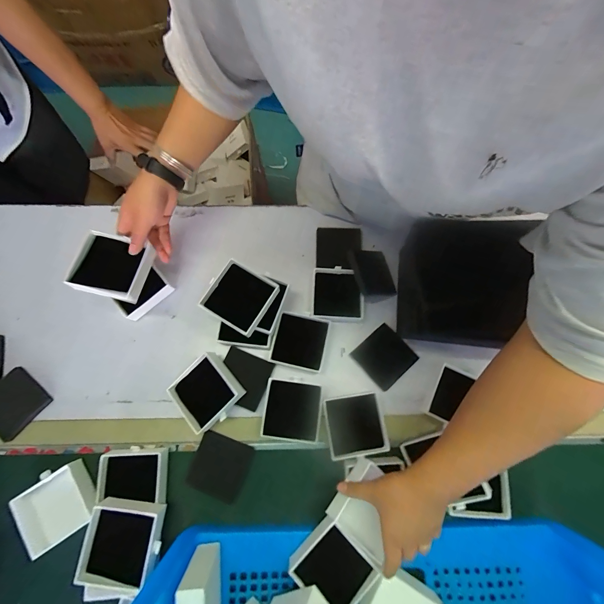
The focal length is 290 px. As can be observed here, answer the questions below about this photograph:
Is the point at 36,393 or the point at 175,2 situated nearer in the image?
the point at 175,2

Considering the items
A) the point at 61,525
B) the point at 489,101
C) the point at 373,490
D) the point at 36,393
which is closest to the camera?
the point at 489,101

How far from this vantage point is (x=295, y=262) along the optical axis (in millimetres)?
553

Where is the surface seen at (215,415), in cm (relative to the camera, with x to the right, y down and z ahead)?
(-13.0, 17.1, 43.0)

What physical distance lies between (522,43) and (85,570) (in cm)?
68.3

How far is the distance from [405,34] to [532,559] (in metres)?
0.648

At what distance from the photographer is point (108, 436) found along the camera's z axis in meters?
0.460

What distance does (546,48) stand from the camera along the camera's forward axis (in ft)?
0.502

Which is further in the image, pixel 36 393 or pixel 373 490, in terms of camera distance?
pixel 36 393

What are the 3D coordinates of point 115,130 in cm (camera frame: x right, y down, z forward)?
(-40.9, -37.6, 62.4)

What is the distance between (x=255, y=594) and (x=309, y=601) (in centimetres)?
10.3

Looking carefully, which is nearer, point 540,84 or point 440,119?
point 540,84

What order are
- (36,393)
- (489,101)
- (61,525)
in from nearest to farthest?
(489,101), (61,525), (36,393)

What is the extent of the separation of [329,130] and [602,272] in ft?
0.780

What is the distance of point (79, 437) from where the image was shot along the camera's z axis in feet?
1.505

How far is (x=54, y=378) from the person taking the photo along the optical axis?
497 millimetres

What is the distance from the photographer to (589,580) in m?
0.375

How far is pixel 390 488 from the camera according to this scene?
1.098 ft

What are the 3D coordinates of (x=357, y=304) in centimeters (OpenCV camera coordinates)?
(10.0, 0.5, 51.6)

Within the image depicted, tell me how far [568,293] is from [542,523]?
16.54 inches

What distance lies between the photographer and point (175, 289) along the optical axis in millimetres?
525

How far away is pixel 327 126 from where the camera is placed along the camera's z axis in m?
0.266

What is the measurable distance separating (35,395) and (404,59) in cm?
66.1
